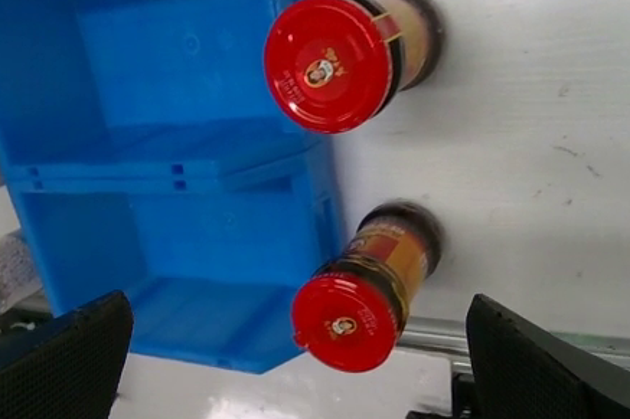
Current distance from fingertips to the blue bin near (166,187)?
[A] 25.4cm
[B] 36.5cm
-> [A]
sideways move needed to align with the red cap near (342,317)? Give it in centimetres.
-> 1.8cm to the right
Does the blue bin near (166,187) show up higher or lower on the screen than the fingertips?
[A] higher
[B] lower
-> [A]
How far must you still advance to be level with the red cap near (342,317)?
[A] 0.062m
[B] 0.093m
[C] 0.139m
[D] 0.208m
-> [B]
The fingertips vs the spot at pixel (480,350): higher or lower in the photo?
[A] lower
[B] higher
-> [B]
